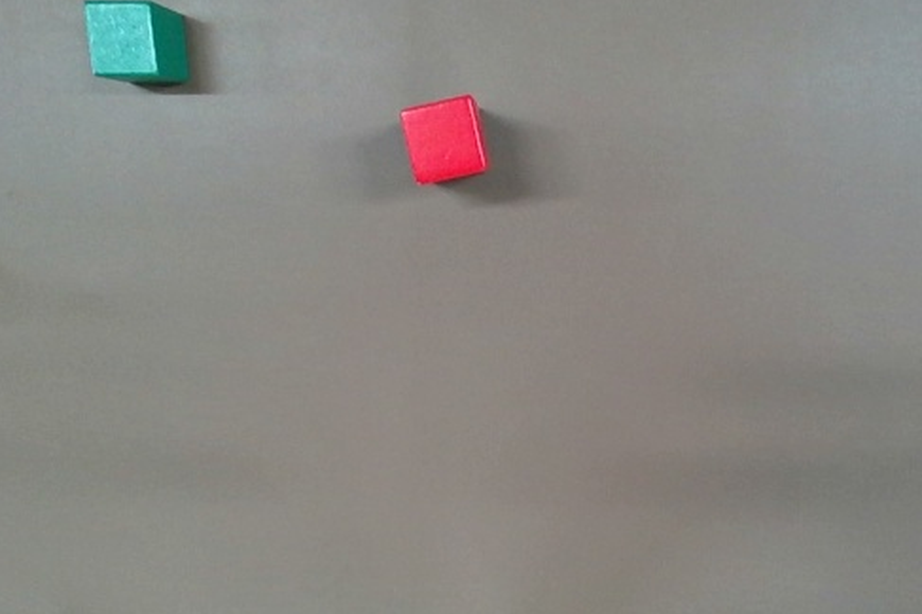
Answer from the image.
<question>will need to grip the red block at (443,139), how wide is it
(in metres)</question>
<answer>0.055 metres</answer>
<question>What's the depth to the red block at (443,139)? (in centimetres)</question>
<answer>51.0 centimetres</answer>
